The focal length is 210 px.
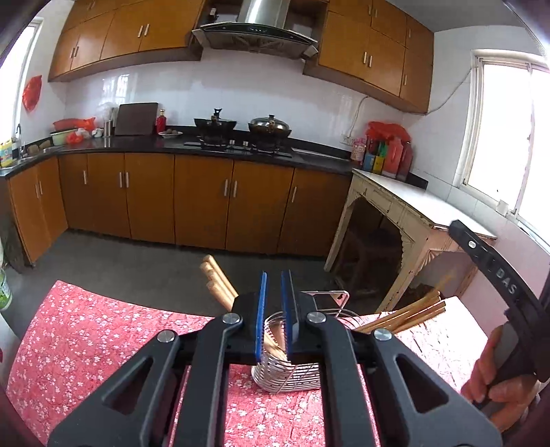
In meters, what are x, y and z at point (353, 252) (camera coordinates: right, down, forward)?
(0.506, 0.188, 1.295)

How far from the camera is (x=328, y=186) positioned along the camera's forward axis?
4.462 feet

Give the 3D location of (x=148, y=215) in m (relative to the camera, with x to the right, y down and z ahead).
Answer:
(-0.872, -0.054, 1.287)

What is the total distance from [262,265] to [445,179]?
5.187 ft

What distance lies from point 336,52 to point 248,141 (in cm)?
93.4

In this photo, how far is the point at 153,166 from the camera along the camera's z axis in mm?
1137

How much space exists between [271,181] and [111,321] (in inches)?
45.28

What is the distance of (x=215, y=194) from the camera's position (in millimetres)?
1287

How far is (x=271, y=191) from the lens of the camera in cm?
132.7

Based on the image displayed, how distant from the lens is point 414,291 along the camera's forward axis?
3.934 ft

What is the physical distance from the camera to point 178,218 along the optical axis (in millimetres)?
1329

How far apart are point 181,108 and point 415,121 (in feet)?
6.94

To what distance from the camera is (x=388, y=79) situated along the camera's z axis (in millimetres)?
1197

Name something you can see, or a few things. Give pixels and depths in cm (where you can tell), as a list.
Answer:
- cream side table (413, 213): 73.5 cm
- wire utensil basket (292, 375)
- red flowered tablecloth (86, 340)

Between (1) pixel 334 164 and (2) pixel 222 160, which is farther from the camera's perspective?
(1) pixel 334 164

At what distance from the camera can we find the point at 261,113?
1588 millimetres

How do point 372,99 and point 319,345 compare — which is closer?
point 319,345

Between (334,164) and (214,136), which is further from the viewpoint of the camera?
(334,164)
